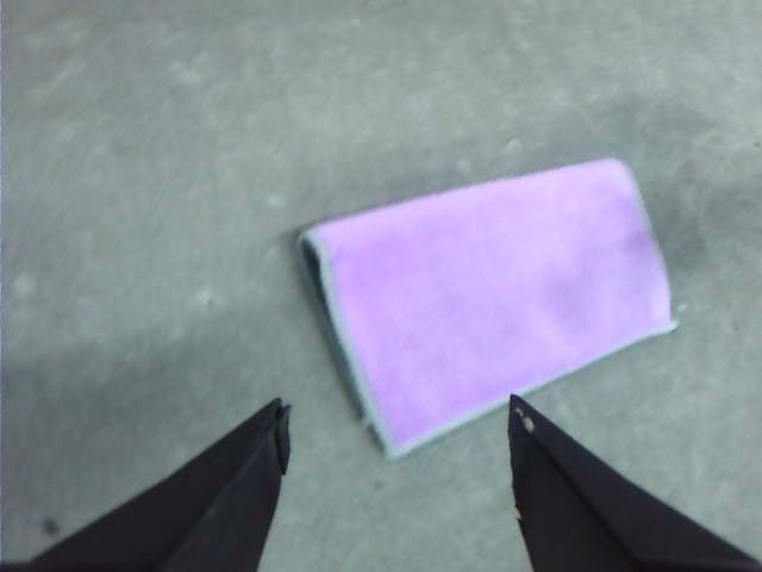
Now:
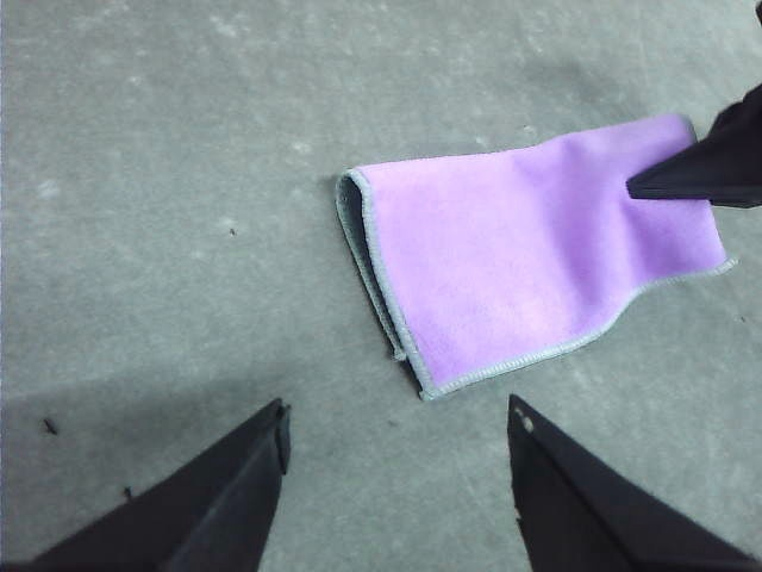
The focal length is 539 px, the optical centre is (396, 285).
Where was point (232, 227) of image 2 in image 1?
[210, 298]
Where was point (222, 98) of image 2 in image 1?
[190, 157]
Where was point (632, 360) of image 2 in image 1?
[619, 387]
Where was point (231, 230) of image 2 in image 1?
[209, 302]
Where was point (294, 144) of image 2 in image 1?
[268, 200]
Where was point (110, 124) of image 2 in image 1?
[78, 205]
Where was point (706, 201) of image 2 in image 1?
moved
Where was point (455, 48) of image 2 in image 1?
[434, 59]
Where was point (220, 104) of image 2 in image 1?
[189, 164]
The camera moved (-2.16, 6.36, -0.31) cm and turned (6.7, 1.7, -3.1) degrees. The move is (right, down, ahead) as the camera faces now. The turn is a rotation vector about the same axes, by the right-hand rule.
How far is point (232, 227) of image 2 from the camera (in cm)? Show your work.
Match in image 1: (210, 298)
Lens distortion: small
Without the rotation = (210, 298) rotated by (-6.7, -1.7, 3.1) degrees = (188, 351)
Shift in y = 351 − 227 = 124 px
Pixels from centre = 351 − 285 = 66 px
Depth = (focal length × move down − pixels from centre × move ahead) / shift = (539 × 6.36 − 66 × (-0.31)) / 124 = (3428.04 − (-20.46)) / 124 = 3448.5 / 124 = 27.8 cm
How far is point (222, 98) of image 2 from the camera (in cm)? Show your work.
Match in image 1: (190, 157)
Lens distortion: small
Without the rotation = (190, 157) rotated by (-6.7, -1.7, 3.1) degrees = (182, 210)
Shift in y = 210 − 98 = 112 px
Pixels from centre = 210 − 285 = -75 px
Depth = (focal length × move down − pixels from centre × move ahead) / shift = (539 × 6.36 − (-75) × (-0.31)) / 112 = (3428.04 − 23.25) / 112 = 3404.79 / 112 = 30.4 cm
